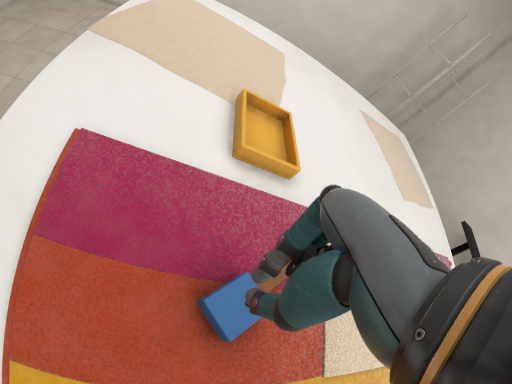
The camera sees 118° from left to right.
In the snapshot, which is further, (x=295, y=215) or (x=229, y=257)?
(x=295, y=215)

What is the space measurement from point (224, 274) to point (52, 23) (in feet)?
7.15

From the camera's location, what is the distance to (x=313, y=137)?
1.957 feet

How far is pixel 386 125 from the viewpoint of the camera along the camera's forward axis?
1.18 m

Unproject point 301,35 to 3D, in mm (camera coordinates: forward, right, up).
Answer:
(2036, 435, 1497)

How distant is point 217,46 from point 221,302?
23.61 inches

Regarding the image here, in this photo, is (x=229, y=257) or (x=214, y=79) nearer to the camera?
(x=229, y=257)

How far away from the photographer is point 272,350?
26.4 cm

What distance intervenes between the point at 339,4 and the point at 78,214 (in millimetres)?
2484

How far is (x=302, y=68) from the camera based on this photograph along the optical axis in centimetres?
83.5

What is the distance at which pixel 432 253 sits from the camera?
79mm

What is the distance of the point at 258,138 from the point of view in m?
0.46

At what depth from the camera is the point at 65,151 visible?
0.779 ft

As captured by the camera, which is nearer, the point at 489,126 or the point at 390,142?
the point at 390,142

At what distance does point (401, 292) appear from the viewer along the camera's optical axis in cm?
6.4

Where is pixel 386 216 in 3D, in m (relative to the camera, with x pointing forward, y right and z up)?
(0.101, 0.058, -0.011)

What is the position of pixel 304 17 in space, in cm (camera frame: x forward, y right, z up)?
(187.5, 44.6, 160.4)

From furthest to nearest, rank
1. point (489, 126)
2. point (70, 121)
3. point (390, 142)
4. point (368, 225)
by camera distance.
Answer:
point (489, 126) > point (390, 142) > point (70, 121) > point (368, 225)

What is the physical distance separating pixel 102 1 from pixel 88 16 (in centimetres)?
39.6

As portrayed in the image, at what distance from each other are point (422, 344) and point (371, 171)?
751 millimetres

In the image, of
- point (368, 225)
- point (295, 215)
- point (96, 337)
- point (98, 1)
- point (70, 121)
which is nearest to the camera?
point (368, 225)

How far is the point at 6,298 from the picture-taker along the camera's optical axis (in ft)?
0.45

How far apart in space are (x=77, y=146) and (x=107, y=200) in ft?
0.27
